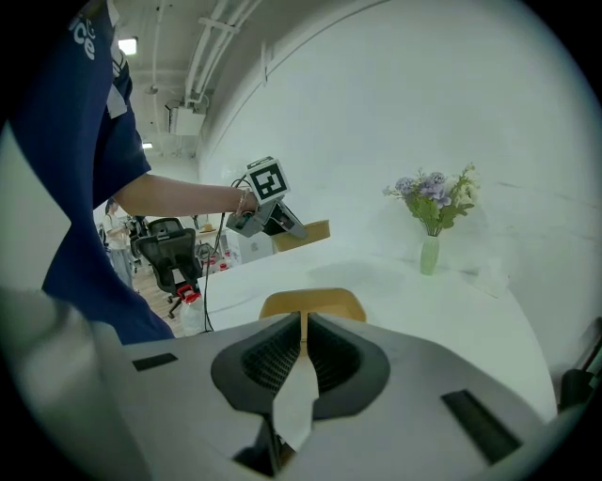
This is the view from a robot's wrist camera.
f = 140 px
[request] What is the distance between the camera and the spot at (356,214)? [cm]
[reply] 61.5
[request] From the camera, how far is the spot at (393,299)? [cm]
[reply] 30.4
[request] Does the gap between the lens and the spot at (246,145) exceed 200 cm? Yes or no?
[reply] No
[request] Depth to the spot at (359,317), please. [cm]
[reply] 22.2
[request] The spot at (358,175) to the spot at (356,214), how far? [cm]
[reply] 17.5
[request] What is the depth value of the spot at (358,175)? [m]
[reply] 0.563
